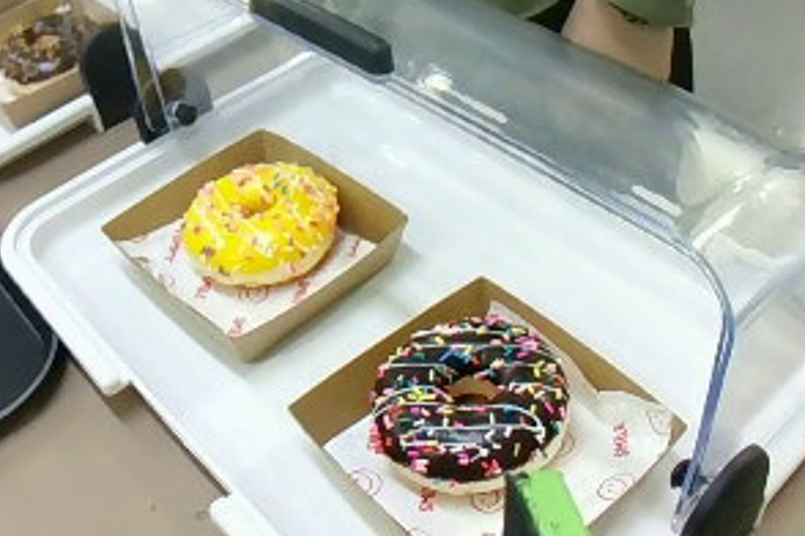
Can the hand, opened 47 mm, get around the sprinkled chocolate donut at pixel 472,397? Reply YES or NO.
NO
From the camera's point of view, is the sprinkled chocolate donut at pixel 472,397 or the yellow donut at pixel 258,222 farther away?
the yellow donut
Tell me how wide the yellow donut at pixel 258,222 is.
91 mm
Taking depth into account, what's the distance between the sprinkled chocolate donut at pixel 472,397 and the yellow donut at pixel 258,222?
181 mm
